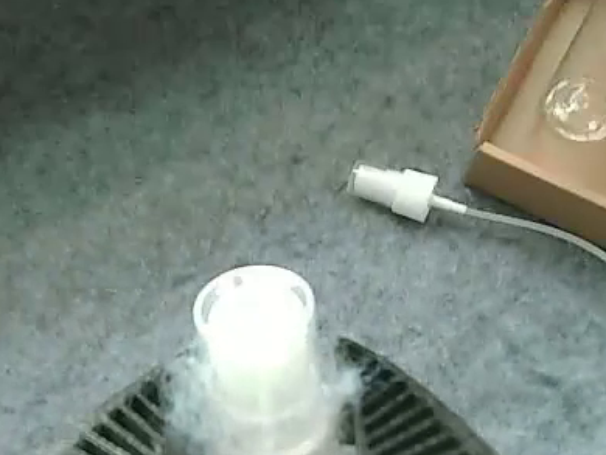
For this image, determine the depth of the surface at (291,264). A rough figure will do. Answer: 360mm
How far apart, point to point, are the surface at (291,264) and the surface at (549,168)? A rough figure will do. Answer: 140mm
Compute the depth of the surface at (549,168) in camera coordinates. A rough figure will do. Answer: 368mm
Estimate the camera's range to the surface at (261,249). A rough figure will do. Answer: 364mm
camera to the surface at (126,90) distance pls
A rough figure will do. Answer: 399mm
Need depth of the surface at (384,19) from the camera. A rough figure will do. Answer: 403mm
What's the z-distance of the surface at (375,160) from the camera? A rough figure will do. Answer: 376mm
